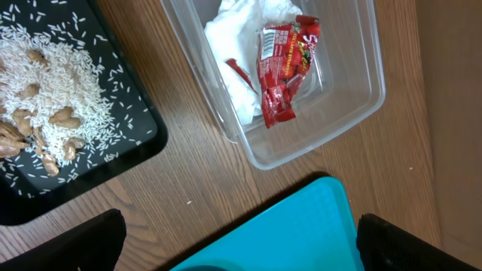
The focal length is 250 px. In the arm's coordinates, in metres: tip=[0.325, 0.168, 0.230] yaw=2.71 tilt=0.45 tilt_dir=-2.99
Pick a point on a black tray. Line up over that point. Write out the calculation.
Black tray: at (46, 192)
Spot straight below the gripper: (172, 125)
Gap right in the image: about -0.142 m
Gap up in the image: about -0.070 m
Image right, in the arm's axes = (cos(yaw), sin(yaw)) = (cos(2.71), sin(2.71)) = (-0.908, 0.418)
Image up, in the arm's axes = (-sin(yaw), cos(yaw)) = (-0.418, -0.908)
Move = gap right * image right + gap up * image up = -0.142 * (-0.908, 0.418) + (-0.070) * (-0.418, -0.908) = (0.158, 0.004) m
Goal = tip + move = (0.325, 0.168) + (0.158, 0.004) = (0.483, 0.172) m
Distance to move = sqrt(0.158^2 + 0.004^2) = 0.158 m
Already lined up (within 0.02 m)? 0.158 >= 0.02, so no
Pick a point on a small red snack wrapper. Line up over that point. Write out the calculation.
Small red snack wrapper: at (288, 41)
Spot straight below the gripper: (172, 125)
Gap right in the image: about 0.121 m
Gap up in the image: about 0.099 m
Image right, in the arm's axes = (cos(yaw), sin(yaw)) = (cos(2.71), sin(2.71)) = (-0.908, 0.418)
Image up, in the arm's axes = (-sin(yaw), cos(yaw)) = (-0.418, -0.908)
Move = gap right * image right + gap up * image up = 0.121 * (-0.908, 0.418) + 0.099 * (-0.418, -0.908) = (-0.151, -0.039) m
Goal = tip + move = (0.325, 0.168) + (-0.151, -0.039) = (0.174, 0.129) m
Distance to move = sqrt((-0.151)^2 + (-0.039)^2) = 0.156 m
Already lined up (within 0.02 m)? 0.156 >= 0.02, so no
